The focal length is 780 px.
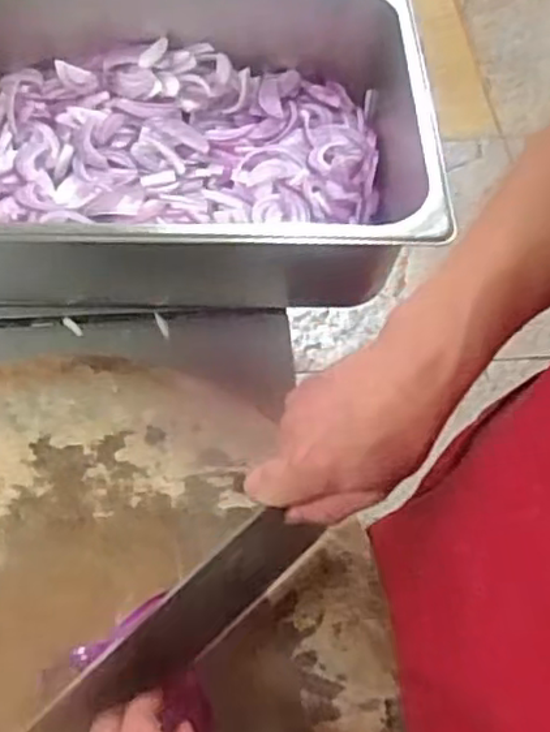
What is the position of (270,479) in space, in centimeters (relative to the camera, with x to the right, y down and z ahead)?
(-0.4, 6.4, 45.6)

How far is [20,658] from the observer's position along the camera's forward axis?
0.509 meters

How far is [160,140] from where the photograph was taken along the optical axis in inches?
28.64

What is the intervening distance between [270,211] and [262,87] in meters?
0.152

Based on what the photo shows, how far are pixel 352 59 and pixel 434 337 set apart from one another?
1.522 ft

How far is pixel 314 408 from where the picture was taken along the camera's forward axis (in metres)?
0.450

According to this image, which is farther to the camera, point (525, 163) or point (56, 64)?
point (56, 64)

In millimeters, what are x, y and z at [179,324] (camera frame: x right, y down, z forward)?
(-87, -38, 700)

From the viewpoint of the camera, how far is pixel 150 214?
686 millimetres

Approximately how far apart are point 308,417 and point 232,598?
154 millimetres

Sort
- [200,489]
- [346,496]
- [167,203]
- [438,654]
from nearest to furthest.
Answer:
1. [438,654]
2. [346,496]
3. [200,489]
4. [167,203]

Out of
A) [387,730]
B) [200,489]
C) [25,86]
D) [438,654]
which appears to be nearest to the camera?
[438,654]

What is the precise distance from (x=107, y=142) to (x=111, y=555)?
1.305 feet

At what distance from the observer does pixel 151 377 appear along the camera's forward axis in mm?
595

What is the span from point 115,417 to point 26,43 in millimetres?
470

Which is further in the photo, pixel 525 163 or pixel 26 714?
pixel 26 714

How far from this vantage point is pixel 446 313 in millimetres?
440

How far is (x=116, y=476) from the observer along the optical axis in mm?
562

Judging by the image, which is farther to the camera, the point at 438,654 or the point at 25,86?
the point at 25,86

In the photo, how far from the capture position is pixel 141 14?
0.763 meters

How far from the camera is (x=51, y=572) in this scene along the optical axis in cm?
53.3

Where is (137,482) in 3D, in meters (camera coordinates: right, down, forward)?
(-0.099, 0.082, 0.561)

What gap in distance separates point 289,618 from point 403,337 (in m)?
0.204
